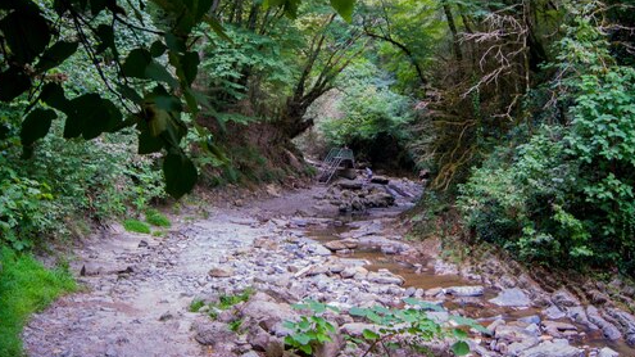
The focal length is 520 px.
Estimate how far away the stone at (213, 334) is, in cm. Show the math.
Edge pixels: (194, 334), (232, 334)
Real span ≈ 30.8 cm
Span in the image = 232 − 194 = 38 px
Depth = focal length × real span / span in the image = 520 × 30.8 / 38 = 421.5 cm
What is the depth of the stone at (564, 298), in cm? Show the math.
Edge pixels: (552, 296), (579, 302)
Real span ≈ 36.1 cm
Span in the image = √((579 − 552)² + (302 − 296)²) = 28 px
Depth = focal length × real span / span in the image = 520 × 36.1 / 28 = 670.4 cm
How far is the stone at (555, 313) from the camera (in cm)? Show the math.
Edge pixels: (542, 310), (565, 316)
Real span ≈ 29.4 cm
Span in the image = √((565 − 542)² + (316 − 310)²) = 24 px
Depth = focal length × real span / span in the image = 520 × 29.4 / 24 = 637.0 cm
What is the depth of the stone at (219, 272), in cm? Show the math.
Edge pixels: (208, 272), (231, 272)
Real span ≈ 31.7 cm
Span in the image = 231 − 208 = 23 px
Depth = focal length × real span / span in the image = 520 × 31.7 / 23 = 716.7 cm
